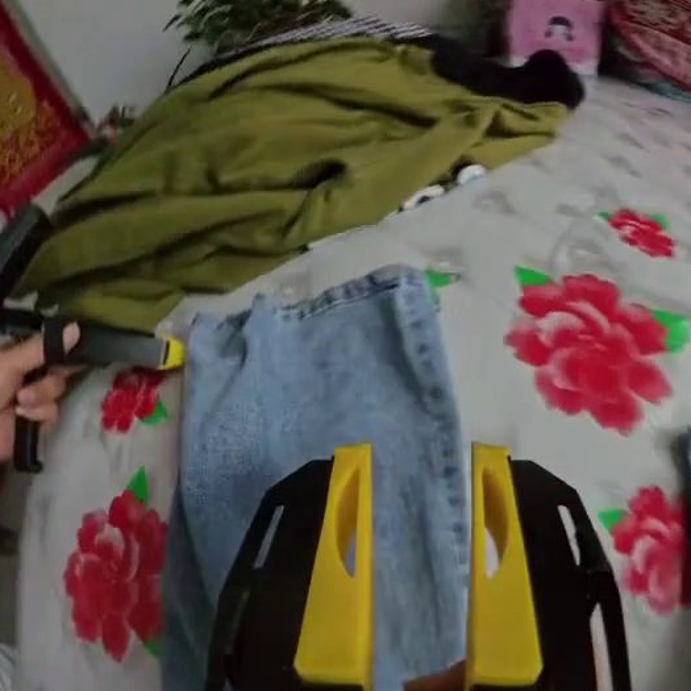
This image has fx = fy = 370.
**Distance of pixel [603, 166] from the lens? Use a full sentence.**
The depth at pixel [603, 166] is 410 millimeters.

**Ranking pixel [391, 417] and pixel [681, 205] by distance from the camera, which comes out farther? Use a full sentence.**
For pixel [391, 417] versus pixel [681, 205], the deeper object is pixel [681, 205].

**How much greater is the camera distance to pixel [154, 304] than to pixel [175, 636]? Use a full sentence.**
With pixel [175, 636] set to zero depth, pixel [154, 304] sits at 201 millimeters.

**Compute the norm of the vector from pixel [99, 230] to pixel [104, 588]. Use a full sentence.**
The distance of pixel [99, 230] from pixel [104, 588] is about 325 millimeters.

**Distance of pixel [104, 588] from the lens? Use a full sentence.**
The camera is separated from pixel [104, 588] by 226 millimeters.

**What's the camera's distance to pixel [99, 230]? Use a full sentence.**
The camera sees pixel [99, 230] at a depth of 332 millimeters.

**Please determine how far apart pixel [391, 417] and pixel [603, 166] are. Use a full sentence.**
Between pixel [391, 417] and pixel [603, 166], the distance is 462 millimeters.

